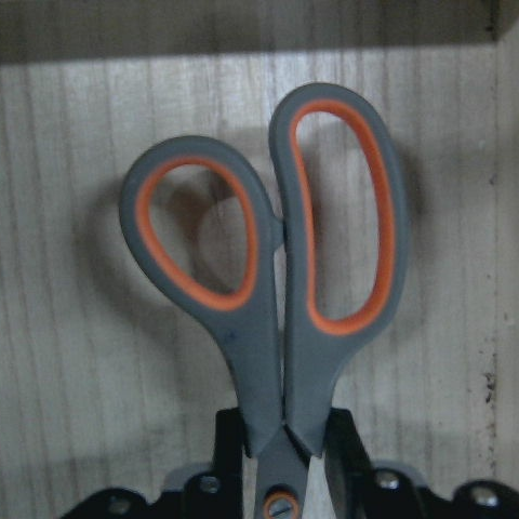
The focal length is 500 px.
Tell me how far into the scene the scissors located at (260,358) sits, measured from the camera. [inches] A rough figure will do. 5 inches
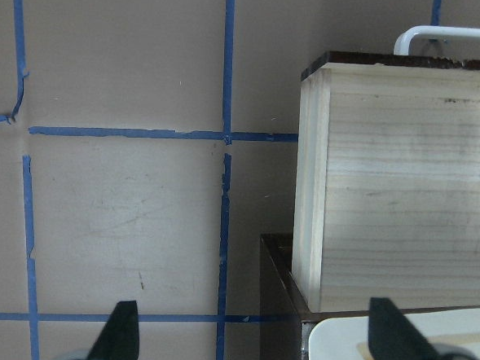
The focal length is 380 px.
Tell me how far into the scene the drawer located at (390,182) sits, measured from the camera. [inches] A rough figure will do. 14 inches
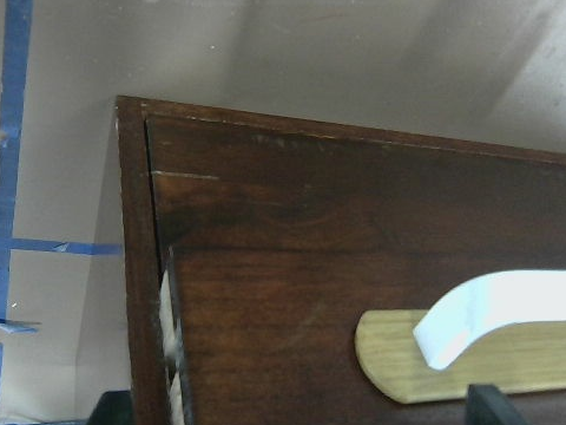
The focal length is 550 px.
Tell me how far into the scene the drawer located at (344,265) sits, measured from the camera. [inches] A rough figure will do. 8 inches
